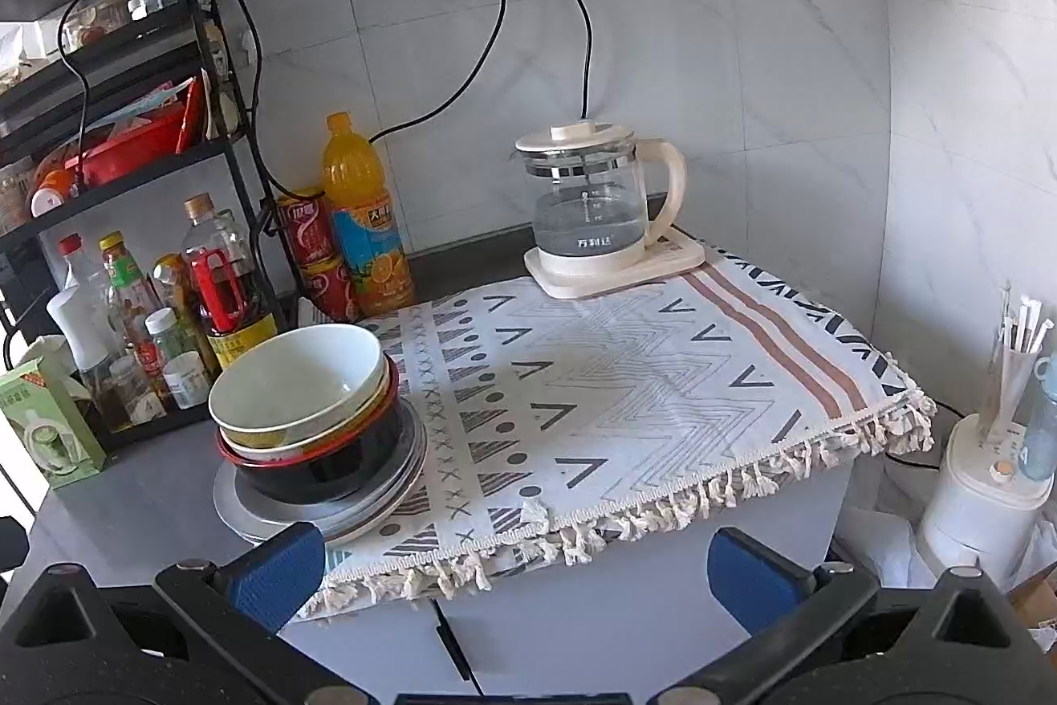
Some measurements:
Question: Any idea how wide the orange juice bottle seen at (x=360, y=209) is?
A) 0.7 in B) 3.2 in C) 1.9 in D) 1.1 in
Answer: B)

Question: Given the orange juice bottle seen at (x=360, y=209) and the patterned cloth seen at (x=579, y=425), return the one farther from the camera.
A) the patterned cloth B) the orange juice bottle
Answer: B)

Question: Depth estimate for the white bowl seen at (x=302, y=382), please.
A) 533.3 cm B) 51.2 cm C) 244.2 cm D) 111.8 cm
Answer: B)

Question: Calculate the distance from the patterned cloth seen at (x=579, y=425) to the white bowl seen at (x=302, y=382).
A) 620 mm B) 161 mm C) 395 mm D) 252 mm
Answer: D)

